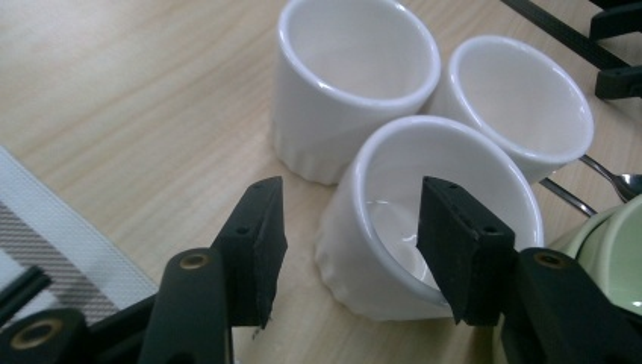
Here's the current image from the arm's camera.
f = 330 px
> Looking at this photo, is pixel (x=414, y=111) farther from the camera than pixel (x=577, y=200)? (yes/no)
no
> From pixel (x=105, y=120), how far is pixel (x=406, y=163)? In inches, please. Tell me briefly.
roughly 5.7 in
> Can you tell how far pixel (x=249, y=261) is from the camera? In inches, please. Answer in a sentence.
I'd say 2.8 in.
